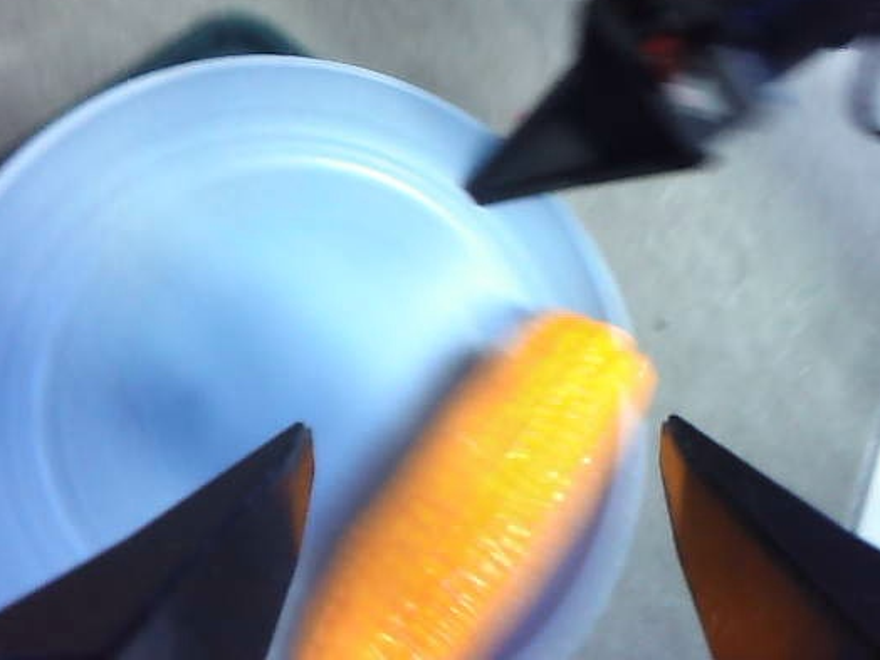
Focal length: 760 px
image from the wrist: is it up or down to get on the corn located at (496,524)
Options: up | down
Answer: down
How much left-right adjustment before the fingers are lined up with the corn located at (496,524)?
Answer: 0.1cm right
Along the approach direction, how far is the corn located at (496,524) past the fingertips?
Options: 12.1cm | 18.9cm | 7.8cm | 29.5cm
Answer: 7.8cm
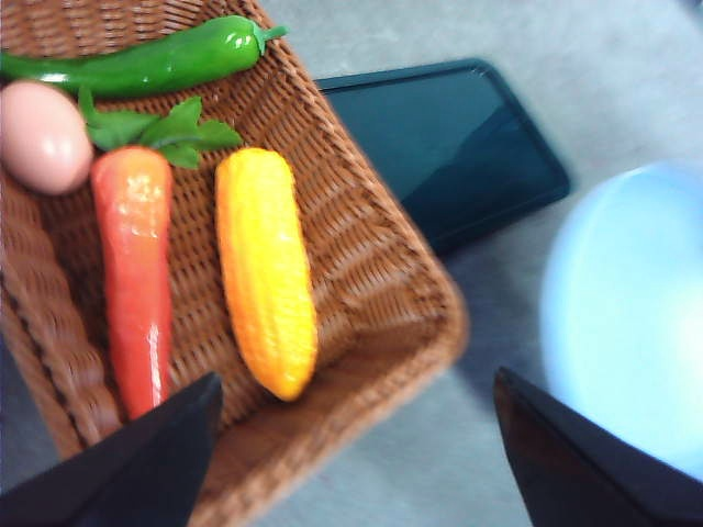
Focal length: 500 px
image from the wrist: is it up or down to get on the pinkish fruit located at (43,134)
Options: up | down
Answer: up
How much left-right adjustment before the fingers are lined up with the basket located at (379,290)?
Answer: 1.1cm right
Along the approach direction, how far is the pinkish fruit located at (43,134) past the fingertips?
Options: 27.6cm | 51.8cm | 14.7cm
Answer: 14.7cm
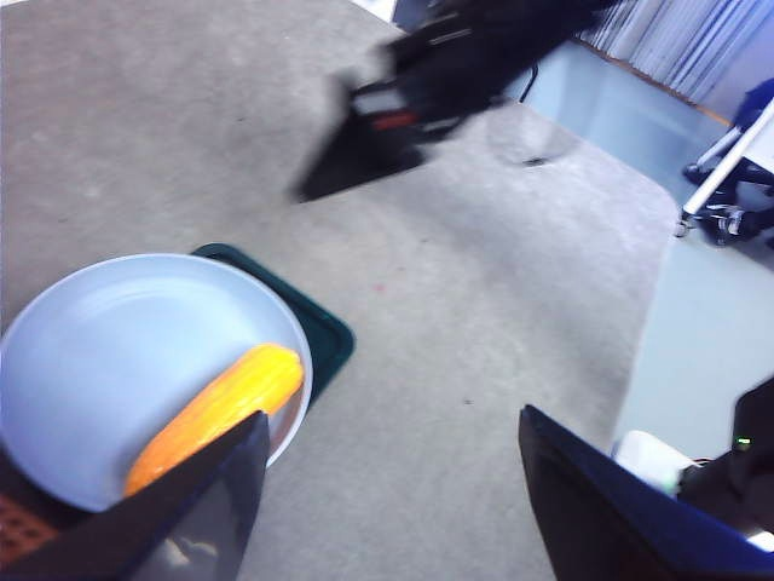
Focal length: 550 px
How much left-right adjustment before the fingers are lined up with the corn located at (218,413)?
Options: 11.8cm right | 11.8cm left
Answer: 11.8cm left
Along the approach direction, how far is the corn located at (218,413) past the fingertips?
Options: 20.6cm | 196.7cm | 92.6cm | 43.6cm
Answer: 20.6cm
